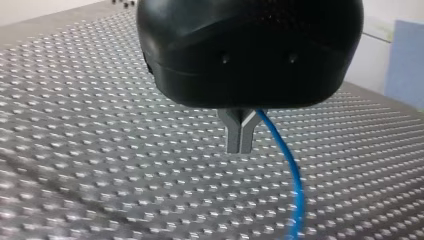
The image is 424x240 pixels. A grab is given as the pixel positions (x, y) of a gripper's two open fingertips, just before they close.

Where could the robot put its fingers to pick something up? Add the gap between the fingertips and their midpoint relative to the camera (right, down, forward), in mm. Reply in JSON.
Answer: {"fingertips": [[257, 142], [316, 178]], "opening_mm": 75, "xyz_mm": [78, 34, 337]}

